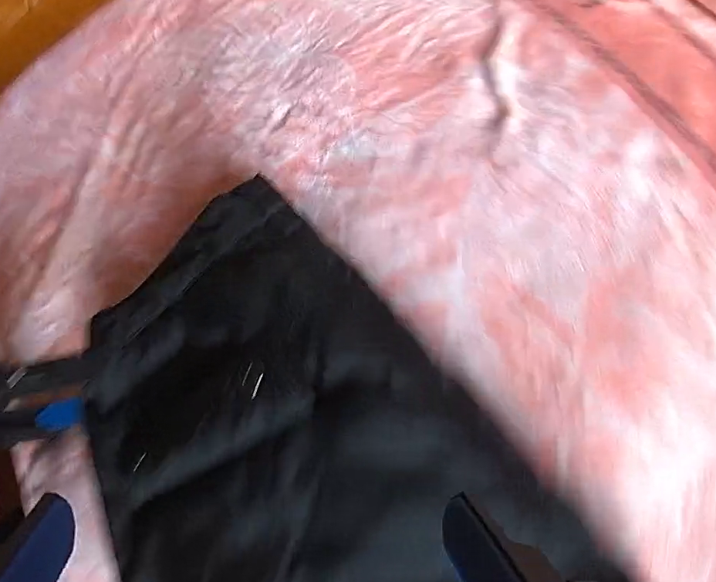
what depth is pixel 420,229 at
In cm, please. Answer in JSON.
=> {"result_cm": 27.8}
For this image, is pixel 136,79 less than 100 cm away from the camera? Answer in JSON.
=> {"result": true}
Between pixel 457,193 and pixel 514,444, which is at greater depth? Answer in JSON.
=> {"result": "pixel 457,193"}
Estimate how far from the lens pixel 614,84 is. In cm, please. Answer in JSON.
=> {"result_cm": 28.7}
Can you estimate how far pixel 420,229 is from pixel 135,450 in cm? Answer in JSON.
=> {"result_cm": 20.7}
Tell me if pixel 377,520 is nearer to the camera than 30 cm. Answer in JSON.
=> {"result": true}
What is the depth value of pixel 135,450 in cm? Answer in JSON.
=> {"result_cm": 23.0}
